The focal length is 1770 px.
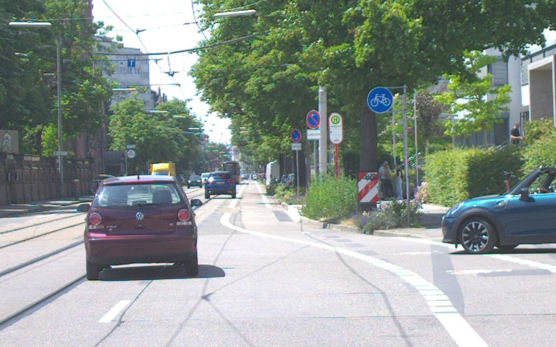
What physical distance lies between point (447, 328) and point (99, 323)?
3.65 meters

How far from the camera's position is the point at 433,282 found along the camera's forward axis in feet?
76.7

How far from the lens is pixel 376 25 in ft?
138

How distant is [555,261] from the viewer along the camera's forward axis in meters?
27.4

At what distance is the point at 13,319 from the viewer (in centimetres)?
1927

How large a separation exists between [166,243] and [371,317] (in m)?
6.10

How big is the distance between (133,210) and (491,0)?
18.5 metres

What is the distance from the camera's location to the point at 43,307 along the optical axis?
20.8 metres

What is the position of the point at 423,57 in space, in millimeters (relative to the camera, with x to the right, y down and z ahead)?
(3277, -2612, 40197)

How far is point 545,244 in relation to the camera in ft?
93.8

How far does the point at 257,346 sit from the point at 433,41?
25098mm

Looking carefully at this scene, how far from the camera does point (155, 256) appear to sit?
79.6ft

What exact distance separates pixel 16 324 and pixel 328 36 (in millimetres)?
25562

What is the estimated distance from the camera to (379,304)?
65.7ft

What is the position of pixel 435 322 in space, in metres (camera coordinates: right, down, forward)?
(1.59, 1.50, 17.89)

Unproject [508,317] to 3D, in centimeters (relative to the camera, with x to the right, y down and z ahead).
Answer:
(237, 148, 1836)

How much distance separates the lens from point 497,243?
95.1ft
